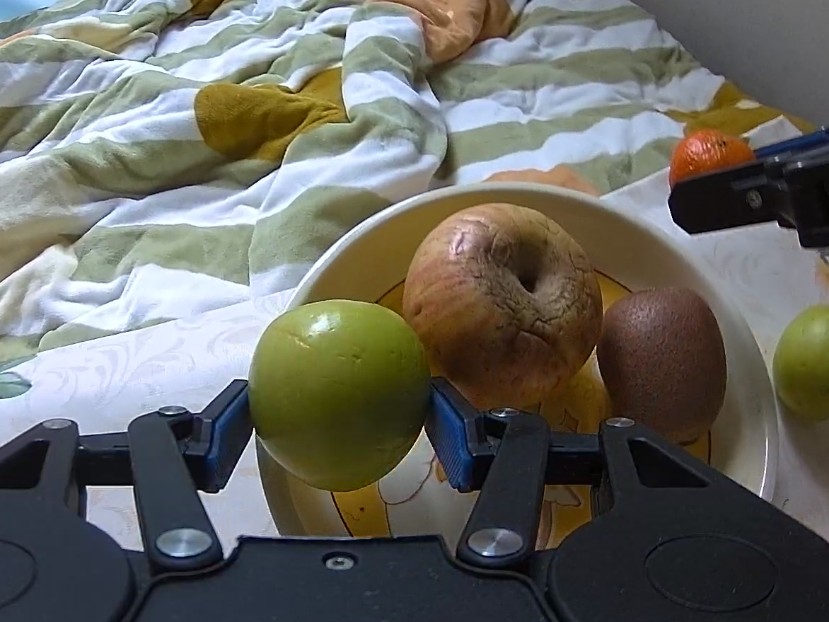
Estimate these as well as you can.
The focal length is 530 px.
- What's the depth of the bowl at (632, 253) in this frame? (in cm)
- 20.2 centimetres.
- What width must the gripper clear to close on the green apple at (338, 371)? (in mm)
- 44 millimetres.
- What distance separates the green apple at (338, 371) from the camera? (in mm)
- 117 millimetres.
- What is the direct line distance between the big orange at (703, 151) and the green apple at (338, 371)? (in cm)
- 13.4 centimetres.
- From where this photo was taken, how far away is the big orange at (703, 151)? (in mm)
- 138 millimetres.
